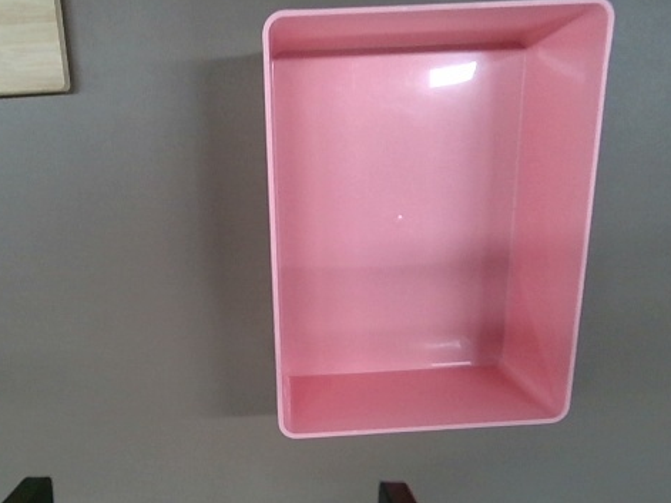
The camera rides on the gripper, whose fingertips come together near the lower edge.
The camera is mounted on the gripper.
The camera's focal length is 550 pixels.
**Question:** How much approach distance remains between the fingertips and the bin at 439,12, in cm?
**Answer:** 23.5

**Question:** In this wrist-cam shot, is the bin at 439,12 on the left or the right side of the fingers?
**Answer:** right

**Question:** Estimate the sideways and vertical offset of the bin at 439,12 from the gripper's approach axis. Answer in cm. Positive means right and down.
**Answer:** (13.7, -22.4)

